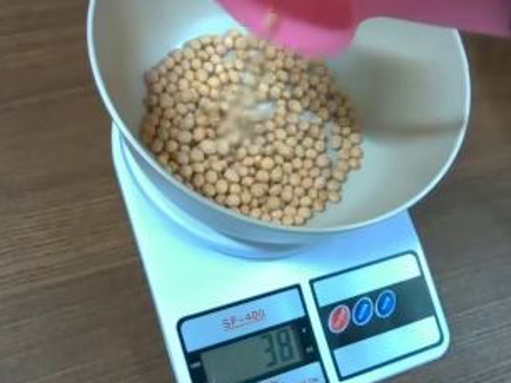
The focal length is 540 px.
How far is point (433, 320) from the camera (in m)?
0.30
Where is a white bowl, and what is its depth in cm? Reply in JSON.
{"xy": [401, 67], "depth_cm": 28.1}
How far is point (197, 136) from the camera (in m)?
0.26
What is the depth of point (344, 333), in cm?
28.8
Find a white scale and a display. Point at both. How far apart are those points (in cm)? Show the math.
White scale: at (298, 326), depth ~ 28.1 cm
Display: at (268, 352), depth ~ 27.5 cm
Offset across the image ~ 2.0 cm
Depth offset = 28.1 - 27.5 = 0.6 cm
Distance = sqrt(offset across the image**2 + depth offset**2) = sqrt(2.0**2 + 0.6**2) = 2.1 cm
